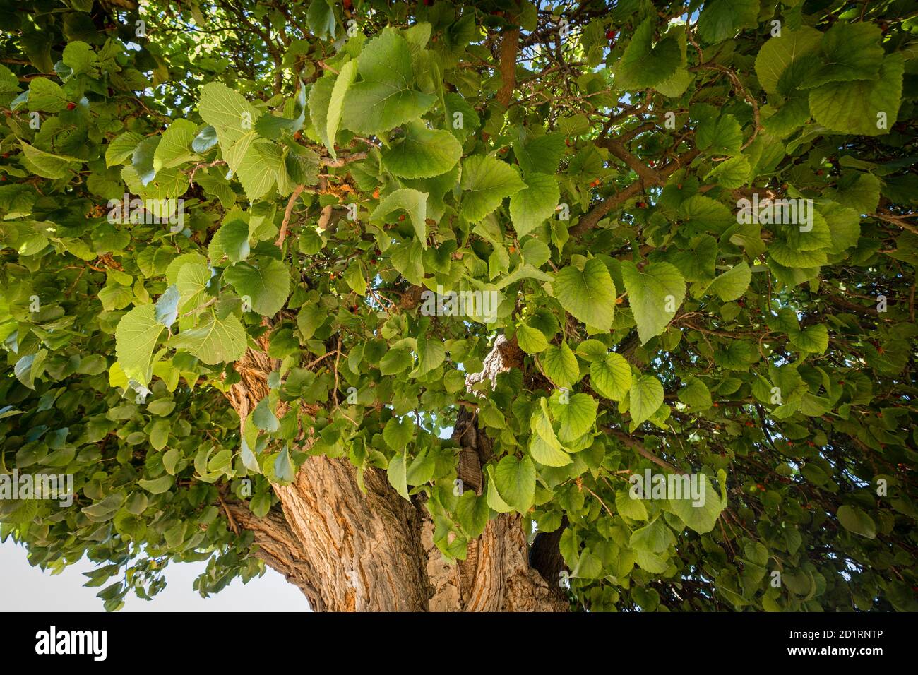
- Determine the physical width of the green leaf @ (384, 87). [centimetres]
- Measured across, the green leaf @ (384, 87) comes to 11.0 cm.
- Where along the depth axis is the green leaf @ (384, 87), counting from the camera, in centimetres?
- The distance between the lens and the green leaf @ (384, 87) is 55.1 cm.
